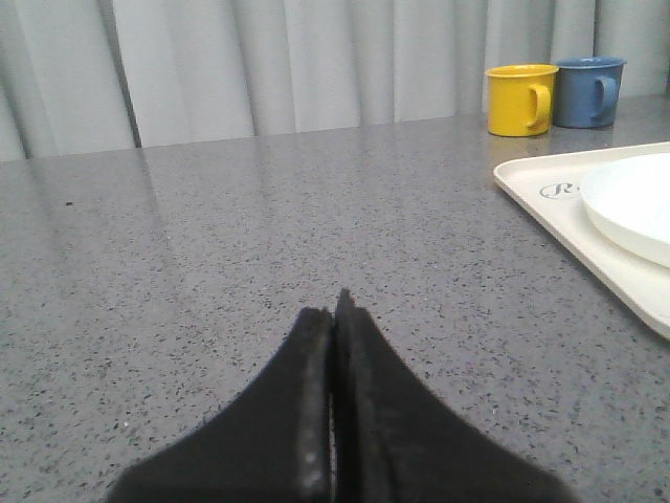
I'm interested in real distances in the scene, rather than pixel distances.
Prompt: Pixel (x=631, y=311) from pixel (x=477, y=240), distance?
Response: roughly 0.108 m

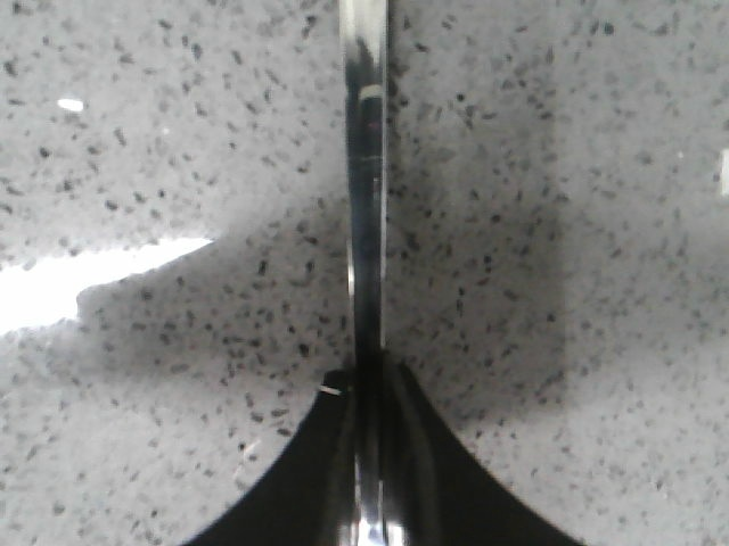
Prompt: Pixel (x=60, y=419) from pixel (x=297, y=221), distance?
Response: roughly 0.066 m

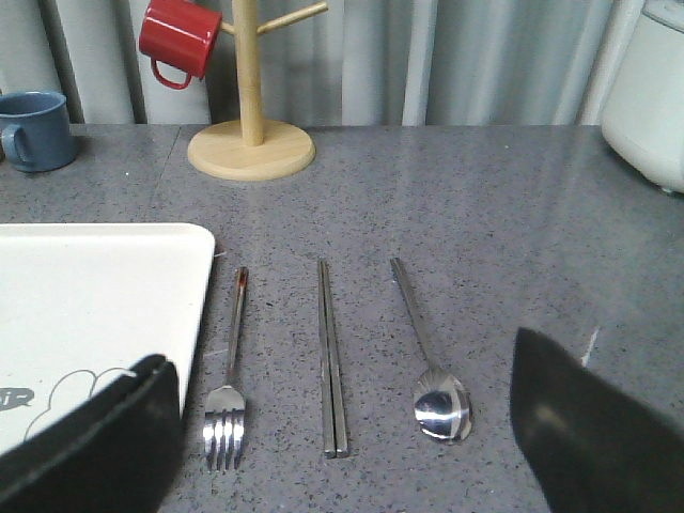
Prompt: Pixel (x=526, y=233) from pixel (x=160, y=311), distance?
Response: roughly 0.343 m

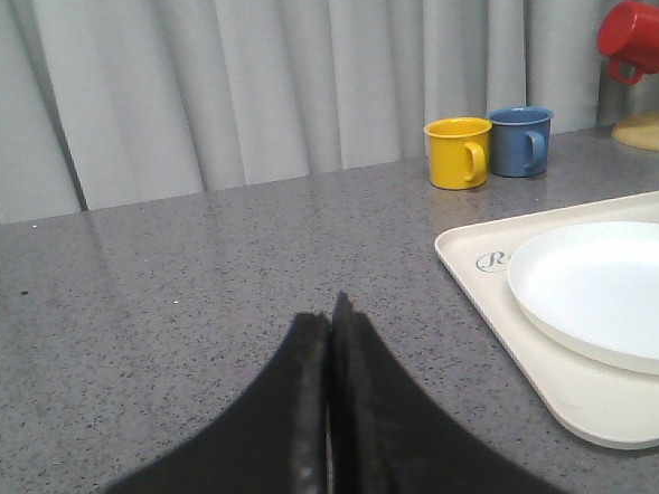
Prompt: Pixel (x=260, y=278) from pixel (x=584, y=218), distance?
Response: roughly 0.314 m

